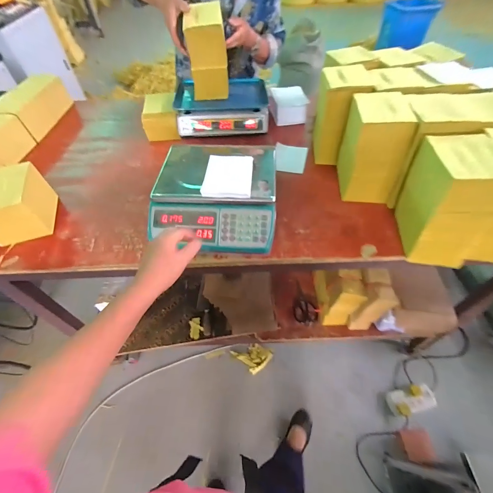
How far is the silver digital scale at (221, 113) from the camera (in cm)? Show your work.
Endpoints: (173, 108), (268, 105)
Actual span ≈ 36.2 cm
Apparent span = √((268 − 173)² + (108 − 105)²) = 95 px
Focal length ≈ 260 px
Distance from the camera = focal length × actual span / apparent span = 260 × 36.2 / 95 = 99.1 cm
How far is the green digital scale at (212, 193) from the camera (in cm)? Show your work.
Endpoints: (149, 197), (275, 197)
Actual span ≈ 31.8 cm
Apparent span = 275 − 149 = 126 px
Distance from the camera = focal length × actual span / apparent span = 260 × 31.8 / 126 = 65.6 cm
